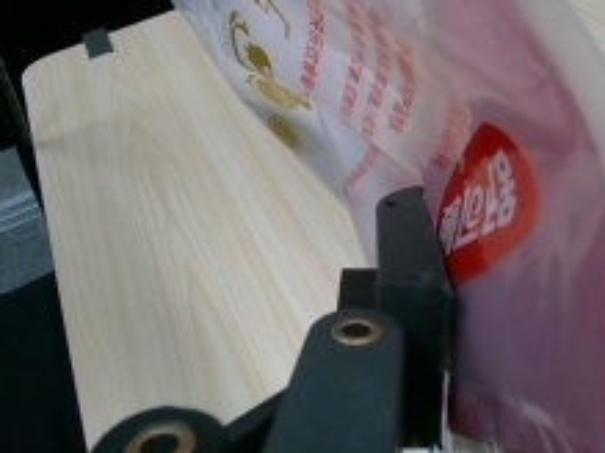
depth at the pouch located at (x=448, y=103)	10.5 centimetres
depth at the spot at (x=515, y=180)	8.1 centimetres
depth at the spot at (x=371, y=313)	8.0 centimetres
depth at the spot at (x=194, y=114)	43.8 centimetres
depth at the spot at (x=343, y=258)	32.0 centimetres
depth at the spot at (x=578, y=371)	6.5 centimetres
